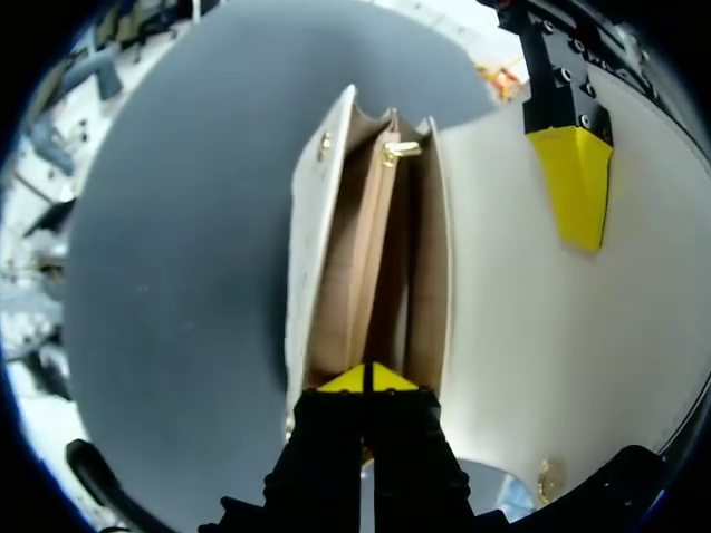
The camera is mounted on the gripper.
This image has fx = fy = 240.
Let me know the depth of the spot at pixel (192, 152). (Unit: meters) 0.168 meters
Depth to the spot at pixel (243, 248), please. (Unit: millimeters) 180 millimeters
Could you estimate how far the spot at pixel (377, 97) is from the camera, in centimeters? 26.2 centimeters
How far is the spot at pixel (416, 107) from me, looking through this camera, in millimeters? 287 millimeters
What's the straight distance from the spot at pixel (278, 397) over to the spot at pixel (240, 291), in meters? 0.094 meters
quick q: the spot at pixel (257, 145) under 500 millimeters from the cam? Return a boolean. True
